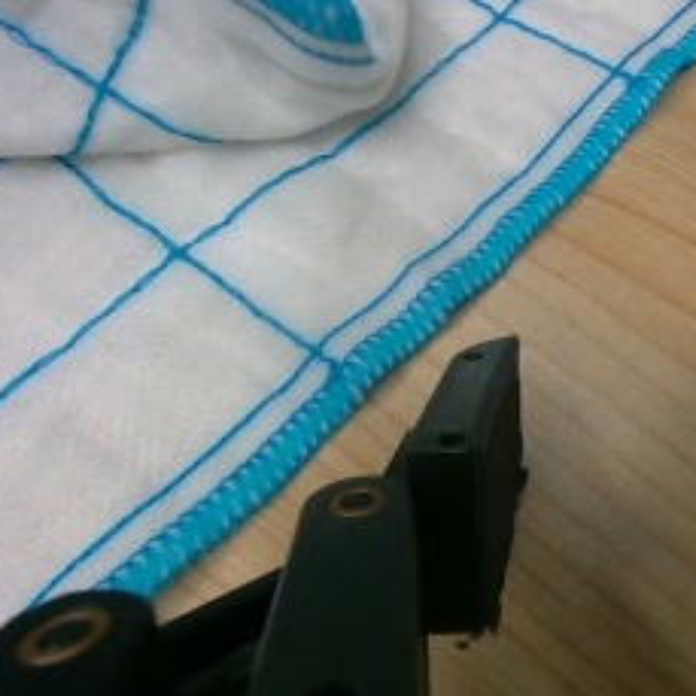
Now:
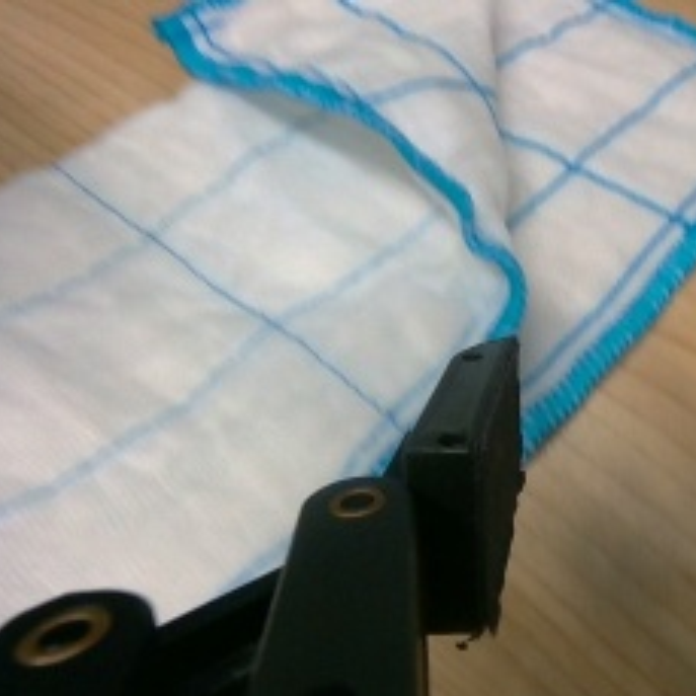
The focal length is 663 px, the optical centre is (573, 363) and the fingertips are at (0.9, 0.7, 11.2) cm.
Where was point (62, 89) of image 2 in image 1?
out of view
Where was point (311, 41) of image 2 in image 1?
out of view
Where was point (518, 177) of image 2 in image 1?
[437, 25]
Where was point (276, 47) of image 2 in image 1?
out of view
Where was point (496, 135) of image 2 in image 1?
out of view
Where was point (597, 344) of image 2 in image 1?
[521, 205]
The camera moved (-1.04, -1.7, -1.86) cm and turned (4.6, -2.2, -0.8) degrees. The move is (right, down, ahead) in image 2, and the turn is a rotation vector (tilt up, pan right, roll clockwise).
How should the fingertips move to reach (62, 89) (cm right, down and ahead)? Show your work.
Same point in image 1: out of view, so can't triangulate
Depth by eye ≈ 19.9 cm
Right of the camera ≈ -15.5 cm
Down from the camera ≈ -8.3 cm
From the fingertips = (right, down, depth) − fingertips = (-15.5, -8.3, 19.9) − (0.9, 0.7, 11.2) = (-16.4, -9.0, 8.7) cm
Between the fingers? no
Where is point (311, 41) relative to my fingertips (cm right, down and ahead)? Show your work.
Same point in image 1: out of view, so can't triangulate
Depth by eye ≈ 17.8 cm
Right of the camera ≈ -7.1 cm
Down from the camera ≈ -8.8 cm
From the fingertips = (right, down, depth) − fingertips = (-7.1, -8.8, 17.8) − (0.9, 0.7, 11.2) = (-8.0, -9.5, 6.6) cm
Between the fingers? no
